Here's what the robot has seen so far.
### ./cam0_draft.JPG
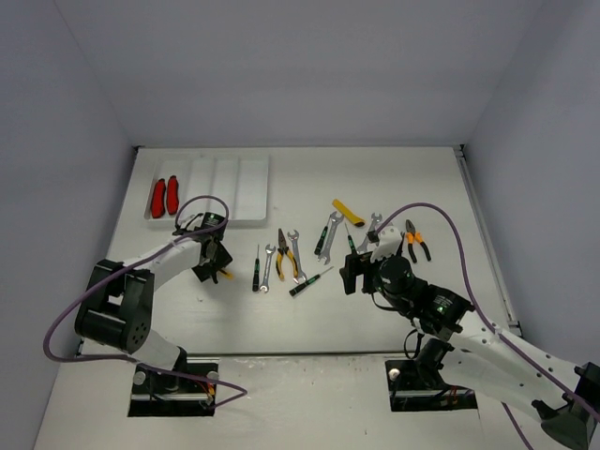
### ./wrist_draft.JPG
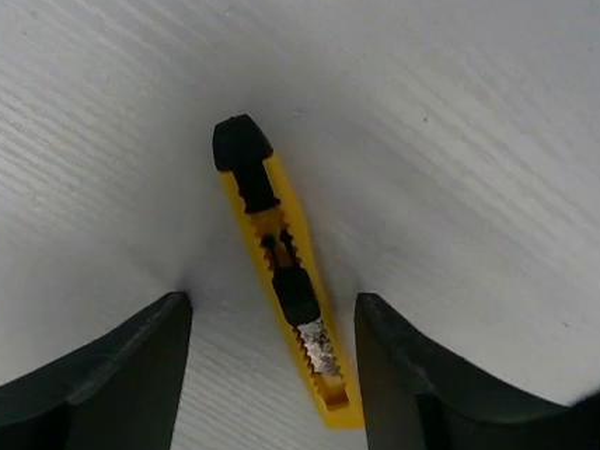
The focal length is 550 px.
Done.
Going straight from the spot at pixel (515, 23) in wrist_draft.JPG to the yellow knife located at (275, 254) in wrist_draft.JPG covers eight centimetres.
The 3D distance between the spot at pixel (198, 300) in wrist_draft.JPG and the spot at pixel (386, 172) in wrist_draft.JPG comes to six centimetres.
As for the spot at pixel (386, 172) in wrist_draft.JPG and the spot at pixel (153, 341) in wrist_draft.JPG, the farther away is the spot at pixel (386, 172) in wrist_draft.JPG.
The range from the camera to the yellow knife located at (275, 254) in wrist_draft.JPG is fourteen centimetres.
